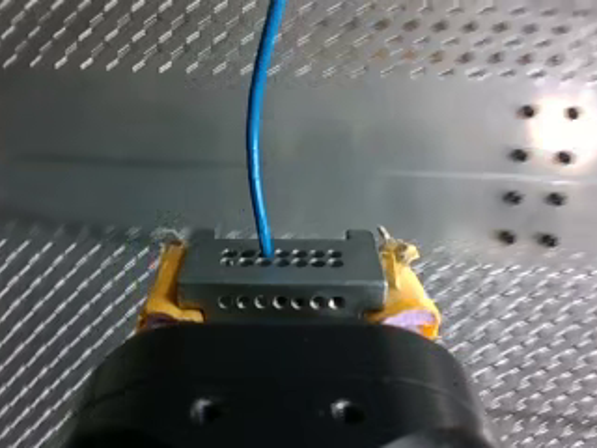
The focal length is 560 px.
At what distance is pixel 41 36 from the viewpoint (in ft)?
1.428

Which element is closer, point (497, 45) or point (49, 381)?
point (497, 45)

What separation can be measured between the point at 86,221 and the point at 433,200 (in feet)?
0.932

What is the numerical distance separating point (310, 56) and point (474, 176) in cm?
15.4

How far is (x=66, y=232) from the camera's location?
47.1 centimetres

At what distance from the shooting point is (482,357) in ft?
1.530

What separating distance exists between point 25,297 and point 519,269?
0.417 m

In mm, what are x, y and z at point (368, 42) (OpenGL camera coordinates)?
(51, 133, -418)

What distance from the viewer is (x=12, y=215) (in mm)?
471

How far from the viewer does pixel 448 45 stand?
0.414 meters

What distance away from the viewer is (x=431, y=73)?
42.0 centimetres

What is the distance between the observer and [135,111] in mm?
443

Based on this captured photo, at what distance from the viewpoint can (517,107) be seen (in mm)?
420

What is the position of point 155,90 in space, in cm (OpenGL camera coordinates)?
(-11.1, 10.4, -43.9)

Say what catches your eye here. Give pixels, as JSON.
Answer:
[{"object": "grey connector", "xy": [278, 267]}]

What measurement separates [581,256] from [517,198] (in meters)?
0.068
